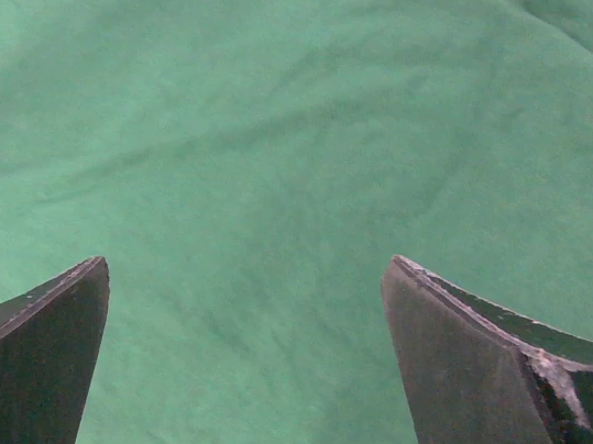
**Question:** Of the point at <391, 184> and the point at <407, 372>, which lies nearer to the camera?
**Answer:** The point at <407, 372> is nearer.

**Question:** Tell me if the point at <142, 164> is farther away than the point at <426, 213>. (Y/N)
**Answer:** Y.

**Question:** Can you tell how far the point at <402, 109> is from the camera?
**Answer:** That's 28.4 cm.

